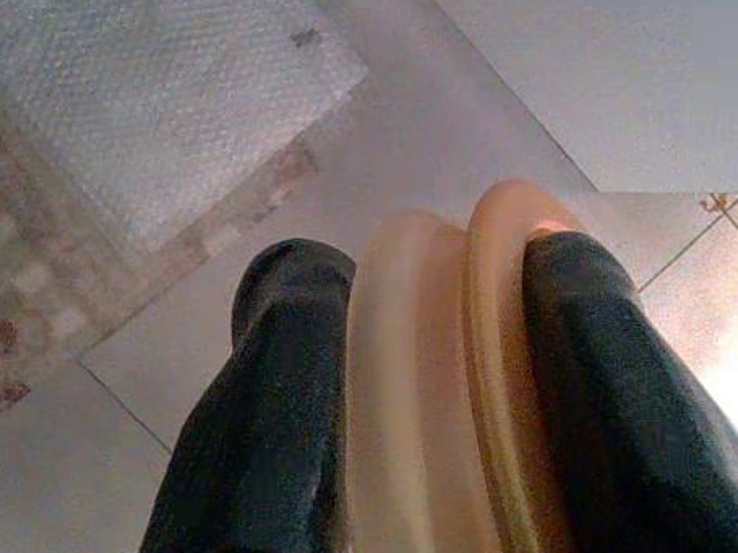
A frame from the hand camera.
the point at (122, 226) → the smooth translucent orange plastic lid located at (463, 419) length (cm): 61.3
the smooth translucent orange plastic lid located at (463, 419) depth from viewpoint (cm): 6.8
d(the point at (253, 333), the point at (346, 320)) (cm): 1.1
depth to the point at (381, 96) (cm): 62.4
